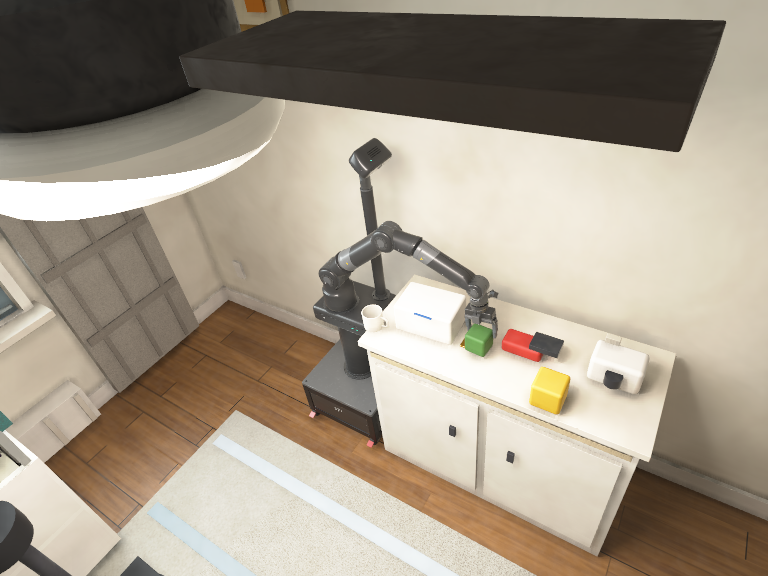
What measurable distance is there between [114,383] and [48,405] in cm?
37.4

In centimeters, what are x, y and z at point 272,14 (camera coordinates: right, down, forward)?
(-45.1, -110.5, 199.5)

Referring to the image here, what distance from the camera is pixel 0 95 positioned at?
1.759ft

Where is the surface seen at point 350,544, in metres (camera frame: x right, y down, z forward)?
(-0.155, 1.188, 2.286)

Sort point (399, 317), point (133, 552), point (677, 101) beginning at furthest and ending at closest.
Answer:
point (133, 552) > point (399, 317) > point (677, 101)

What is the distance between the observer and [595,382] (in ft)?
5.993

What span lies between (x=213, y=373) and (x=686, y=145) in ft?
9.314

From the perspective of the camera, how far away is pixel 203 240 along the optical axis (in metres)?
3.459

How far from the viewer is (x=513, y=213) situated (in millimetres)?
1977

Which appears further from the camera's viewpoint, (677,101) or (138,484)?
(138,484)

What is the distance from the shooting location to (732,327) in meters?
1.773

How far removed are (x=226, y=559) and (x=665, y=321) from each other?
7.122 feet

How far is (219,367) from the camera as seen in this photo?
10.675ft

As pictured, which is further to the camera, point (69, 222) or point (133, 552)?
point (69, 222)

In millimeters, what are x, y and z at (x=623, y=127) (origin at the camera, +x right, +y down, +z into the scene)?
(146, -98, 301)

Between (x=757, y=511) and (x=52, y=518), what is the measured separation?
304.5 centimetres

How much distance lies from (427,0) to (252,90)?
4.795 ft

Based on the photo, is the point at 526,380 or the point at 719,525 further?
the point at 719,525

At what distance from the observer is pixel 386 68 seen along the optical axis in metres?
0.379

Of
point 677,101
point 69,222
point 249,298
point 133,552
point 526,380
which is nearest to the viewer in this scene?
point 677,101

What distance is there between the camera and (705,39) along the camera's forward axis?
35.4 cm

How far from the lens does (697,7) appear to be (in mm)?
1294

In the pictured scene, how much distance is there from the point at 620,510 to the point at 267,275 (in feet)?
7.894
